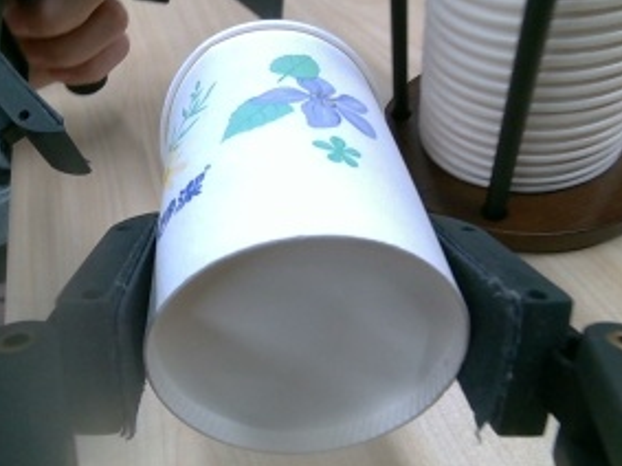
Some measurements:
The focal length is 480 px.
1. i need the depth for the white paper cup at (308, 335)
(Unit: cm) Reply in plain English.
The camera sees the white paper cup at (308, 335) at a depth of 6.6cm.
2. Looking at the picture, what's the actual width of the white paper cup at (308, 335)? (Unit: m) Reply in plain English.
For the white paper cup at (308, 335), the width is 0.040m.
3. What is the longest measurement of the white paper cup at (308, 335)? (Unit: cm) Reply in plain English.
The real-world length of the white paper cup at (308, 335) comes to approximately 8.6cm.
